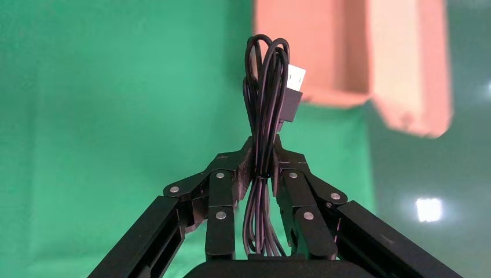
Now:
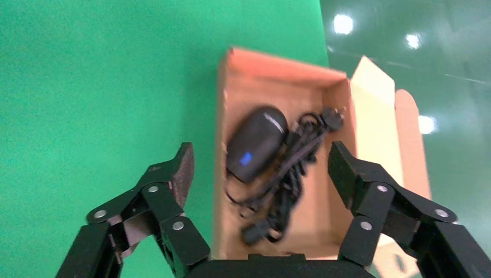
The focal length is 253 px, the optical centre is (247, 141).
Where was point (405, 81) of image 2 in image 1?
out of view
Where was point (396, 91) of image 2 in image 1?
out of view
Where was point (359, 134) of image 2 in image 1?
[371, 11]
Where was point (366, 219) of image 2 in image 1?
on the gripper
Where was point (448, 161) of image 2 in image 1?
[475, 49]
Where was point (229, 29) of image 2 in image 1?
out of view
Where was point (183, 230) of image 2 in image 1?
on the gripper
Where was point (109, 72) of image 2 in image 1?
out of view
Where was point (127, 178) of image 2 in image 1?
[182, 39]
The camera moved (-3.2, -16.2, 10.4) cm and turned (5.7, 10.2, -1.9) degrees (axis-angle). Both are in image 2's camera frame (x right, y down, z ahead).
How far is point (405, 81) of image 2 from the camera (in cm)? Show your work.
In image 1: out of view, so can't triangulate
Depth by eye: about 51.3 cm
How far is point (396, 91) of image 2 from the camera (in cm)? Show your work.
In image 1: out of view, so can't triangulate
Depth by eye: about 48.5 cm
